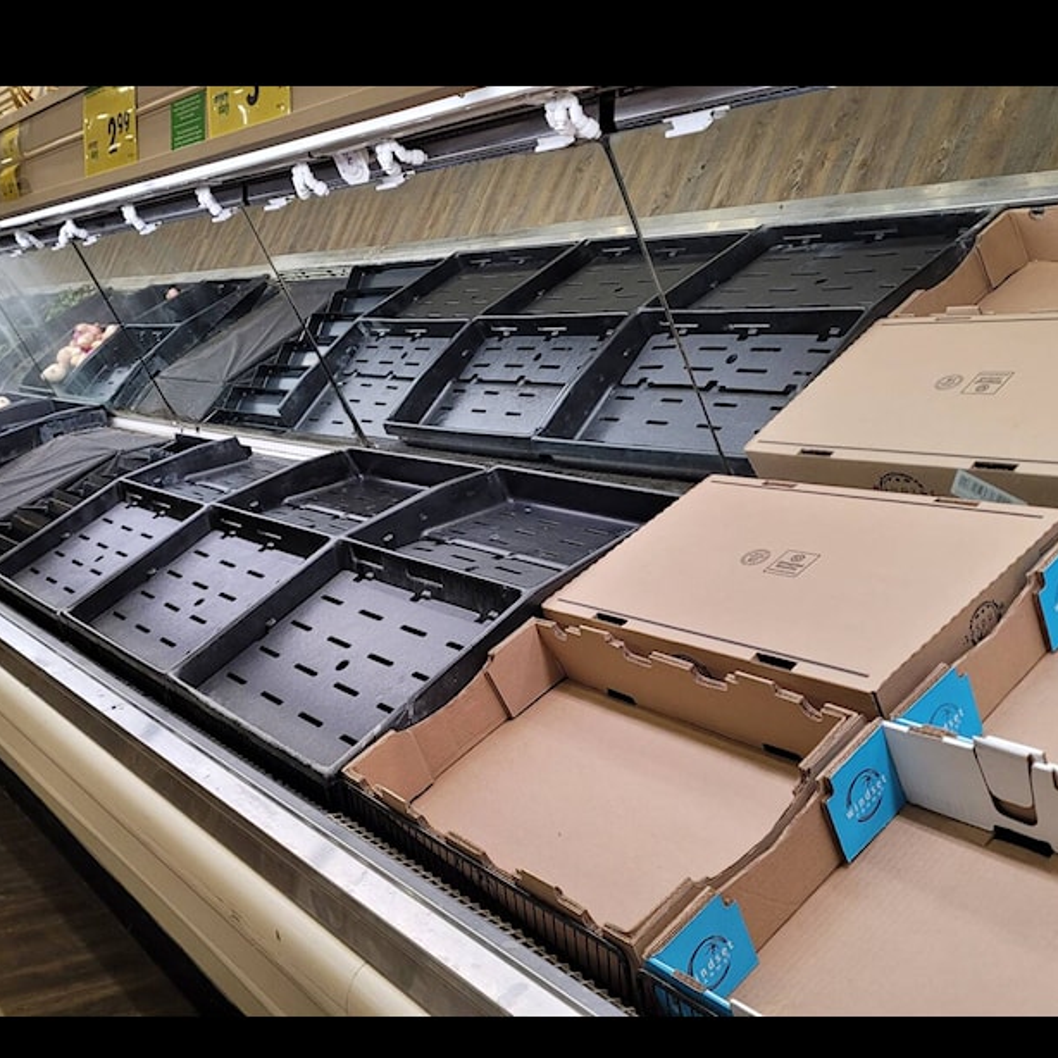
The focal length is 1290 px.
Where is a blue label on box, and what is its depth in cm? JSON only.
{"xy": [864, 795], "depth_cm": 86.3}
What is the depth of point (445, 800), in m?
1.04
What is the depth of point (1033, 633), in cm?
95.0
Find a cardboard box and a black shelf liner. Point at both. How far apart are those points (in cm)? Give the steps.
Cardboard box: pixel (629, 805), depth ≈ 97.7 cm
Black shelf liner: pixel (345, 657), depth ≈ 125.8 cm
Offset in the image plane ≈ 25.6 cm
Depth offset = 125.8 − 97.7 = 28.1 cm
Straight-line distance = √(offset in the image plane² + depth offset²) = √(25.6² + 28.1²) = 38.0 cm
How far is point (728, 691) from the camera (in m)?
0.98
